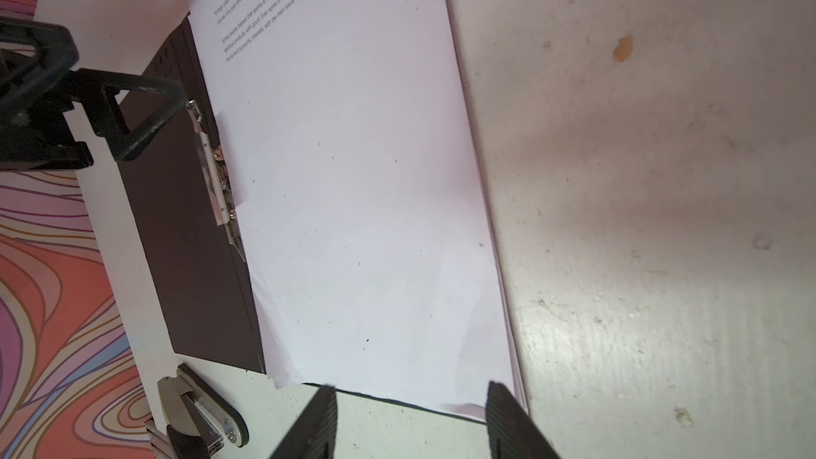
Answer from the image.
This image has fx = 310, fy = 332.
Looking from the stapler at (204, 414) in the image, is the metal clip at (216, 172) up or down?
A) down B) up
B
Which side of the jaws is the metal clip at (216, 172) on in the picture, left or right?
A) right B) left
B
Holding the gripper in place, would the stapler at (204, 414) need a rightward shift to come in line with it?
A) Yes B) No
A
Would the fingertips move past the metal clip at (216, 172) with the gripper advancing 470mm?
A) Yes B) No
A
